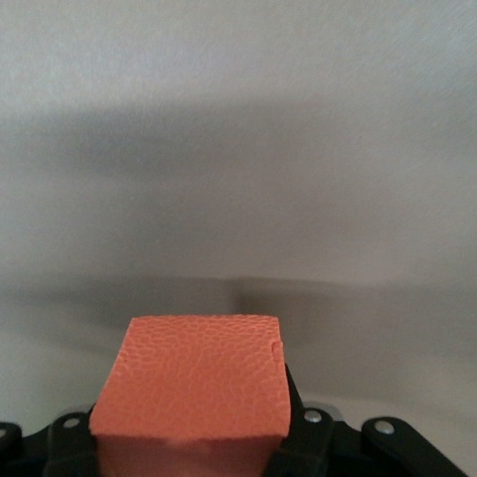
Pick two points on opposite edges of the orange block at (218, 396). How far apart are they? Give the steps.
True span: about 5.7 cm
Edges: (100, 396), (288, 396)
Apparent span = 288 - 100 = 188 px
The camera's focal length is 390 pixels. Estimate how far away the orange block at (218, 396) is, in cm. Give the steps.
Depth = focal length * true span / apparent span = 390 * 5.7 / 188 = 11.8 cm
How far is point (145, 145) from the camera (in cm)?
18.8
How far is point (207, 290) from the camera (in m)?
0.205
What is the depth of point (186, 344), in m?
0.134
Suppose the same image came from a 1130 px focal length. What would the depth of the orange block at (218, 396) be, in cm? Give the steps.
Depth = focal length * true span / apparent span = 1130 * 5.7 / 188 = 34.3 cm
